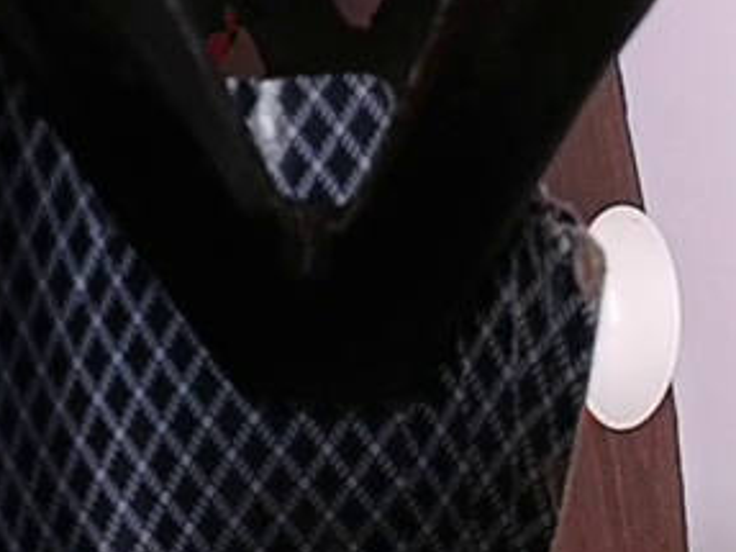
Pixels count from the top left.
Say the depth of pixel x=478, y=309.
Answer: about 65 millimeters
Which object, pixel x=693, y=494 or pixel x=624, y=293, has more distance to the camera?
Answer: pixel x=693, y=494
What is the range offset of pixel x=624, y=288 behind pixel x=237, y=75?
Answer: about 139 millimeters
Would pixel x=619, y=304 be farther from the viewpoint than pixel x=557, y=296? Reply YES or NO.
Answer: YES
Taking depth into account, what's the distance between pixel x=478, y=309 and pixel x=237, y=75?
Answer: about 303 millimeters
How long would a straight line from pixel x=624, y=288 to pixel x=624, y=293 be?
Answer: about 3 millimeters
